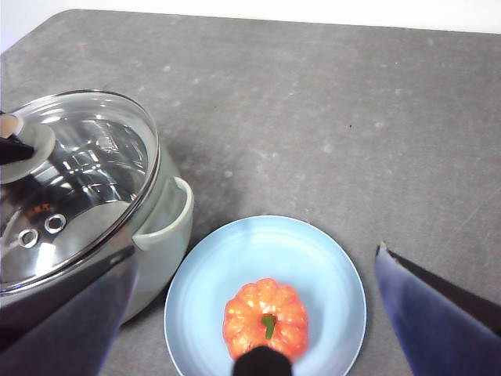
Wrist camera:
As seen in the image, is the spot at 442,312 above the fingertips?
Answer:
No.
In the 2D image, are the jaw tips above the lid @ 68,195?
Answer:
No.
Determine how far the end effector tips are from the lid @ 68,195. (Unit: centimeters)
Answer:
Around 37.4 cm, I'd say.
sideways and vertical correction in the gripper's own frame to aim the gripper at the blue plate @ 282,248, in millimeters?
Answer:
Shift 31 mm right and 140 mm down.
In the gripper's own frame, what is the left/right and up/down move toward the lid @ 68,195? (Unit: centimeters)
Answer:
Shift 22.8 cm left and 9.3 cm down.
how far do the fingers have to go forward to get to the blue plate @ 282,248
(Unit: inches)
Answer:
9.3 in or so.
